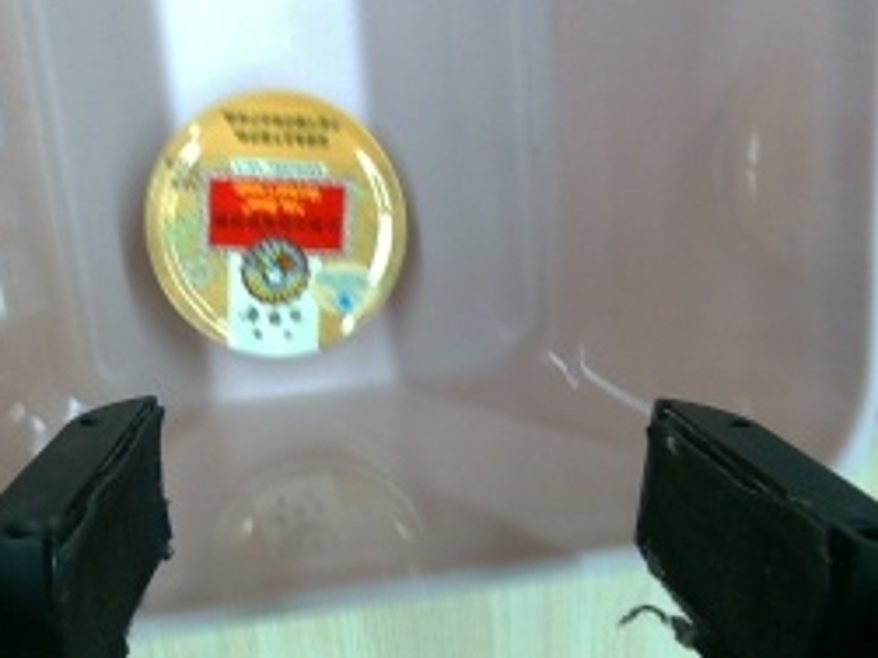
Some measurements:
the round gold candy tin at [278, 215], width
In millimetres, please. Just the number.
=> 68
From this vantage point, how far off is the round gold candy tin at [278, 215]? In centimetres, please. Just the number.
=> 20.1
